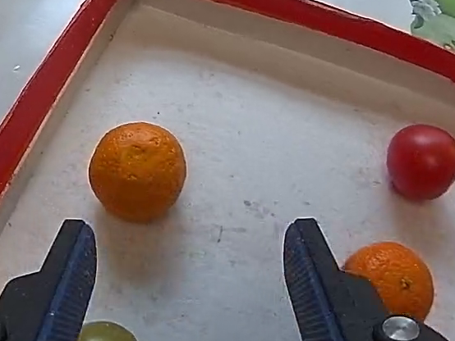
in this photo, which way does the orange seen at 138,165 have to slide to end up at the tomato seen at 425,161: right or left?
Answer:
right
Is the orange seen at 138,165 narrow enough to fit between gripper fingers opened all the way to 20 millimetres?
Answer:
no
